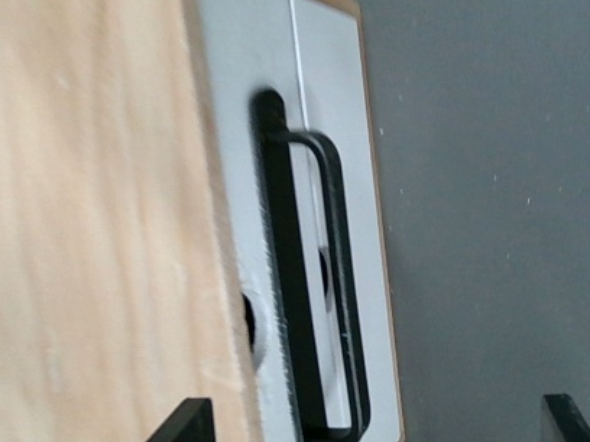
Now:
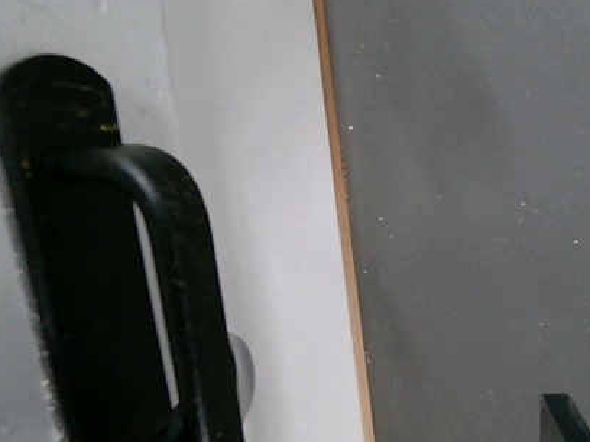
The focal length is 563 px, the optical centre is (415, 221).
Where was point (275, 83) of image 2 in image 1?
[346, 103]
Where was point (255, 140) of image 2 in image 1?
[340, 137]
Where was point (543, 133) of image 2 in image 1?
[506, 134]
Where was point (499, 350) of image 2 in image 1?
[481, 277]
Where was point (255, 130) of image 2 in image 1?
[340, 131]
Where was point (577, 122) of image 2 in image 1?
[527, 127]
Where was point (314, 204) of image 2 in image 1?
[363, 180]
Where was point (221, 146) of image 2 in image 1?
hidden
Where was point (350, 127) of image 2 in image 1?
[381, 132]
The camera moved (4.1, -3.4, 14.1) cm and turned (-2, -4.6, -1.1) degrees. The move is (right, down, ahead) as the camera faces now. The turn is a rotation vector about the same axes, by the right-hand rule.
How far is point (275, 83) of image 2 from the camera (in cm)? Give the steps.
Match in image 1: (346, 103)
Lens distortion: small
With the camera's turn undone = (346, 103) rotated by (2, 4.6, 1.1) degrees = (394, 82)
Disparity in x = 394 − 275 = 119 px
Pixels from centre = 394 − 415 = -21 px
Depth = (focal length × move right − pixels from centre × move ahead) ÷ disparity = (563 × 4.1 − (-21) × 14.1) ÷ 119 = (2308.3 − (-296.1)) ÷ 119 = 2604.4 ÷ 119 = 21.9 cm
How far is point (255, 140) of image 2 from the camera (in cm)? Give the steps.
Match in image 1: (340, 137)
Lens distortion: small
With the camera's turn undone = (340, 137) rotated by (2, 4.6, 1.1) degrees = (387, 116)
Disparity in x = 387 − 255 = 132 px
Pixels from centre = 387 − 415 = -28 px
Depth = (focal length × move right − pixels from centre × move ahead) ÷ disparity = (563 × 4.1 − (-28) × 14.1) ÷ 132 = (2308.3 − (-394.8)) ÷ 132 = 2703.1 ÷ 132 = 20.5 cm
